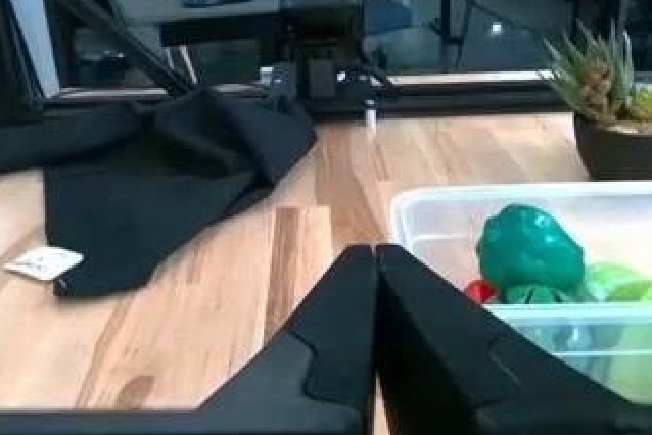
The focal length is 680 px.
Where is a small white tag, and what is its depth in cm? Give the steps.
Location: (48, 260)
Endpoints: (7, 264), (76, 264)
Span in pixels = 76 - 7 = 69 px
True span ~ 5.1 cm
Distance from the camera = focal length * true span / span in pixels = 680 * 5.1 / 69 = 50.3 cm
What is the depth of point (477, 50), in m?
3.500
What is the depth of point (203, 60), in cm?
115.4
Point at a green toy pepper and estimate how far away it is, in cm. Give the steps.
Location: (530, 252)
Endpoints: (477, 248), (581, 248)
Span in pixels = 581 - 477 = 104 px
True span ~ 5.3 cm
Distance from the camera = focal length * true span / span in pixels = 680 * 5.3 / 104 = 34.7 cm
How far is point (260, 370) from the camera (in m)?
0.067
